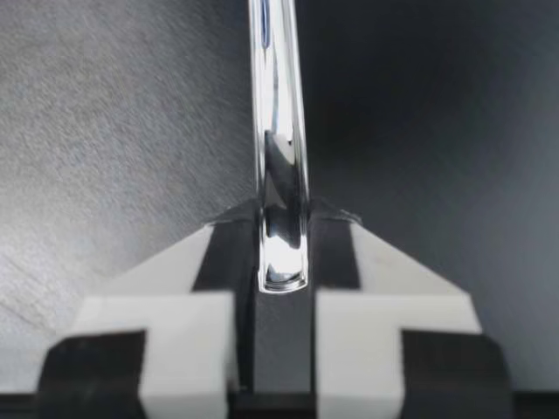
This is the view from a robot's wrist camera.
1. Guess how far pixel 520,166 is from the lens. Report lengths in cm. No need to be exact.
From the viewpoint of this photo, pixel 520,166 is 17 centimeters away.
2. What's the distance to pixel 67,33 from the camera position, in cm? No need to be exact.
Pixel 67,33 appears at a camera distance of 18 centimeters.
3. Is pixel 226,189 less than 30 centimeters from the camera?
Yes.
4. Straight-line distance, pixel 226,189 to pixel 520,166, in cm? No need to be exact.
Measured point to point, pixel 226,189 and pixel 520,166 are 10 centimeters apart.
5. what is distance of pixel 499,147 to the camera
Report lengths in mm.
Seen from the camera, pixel 499,147 lies at a depth of 172 millimeters.
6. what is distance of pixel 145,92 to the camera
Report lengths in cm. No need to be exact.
The camera is separated from pixel 145,92 by 19 centimeters.
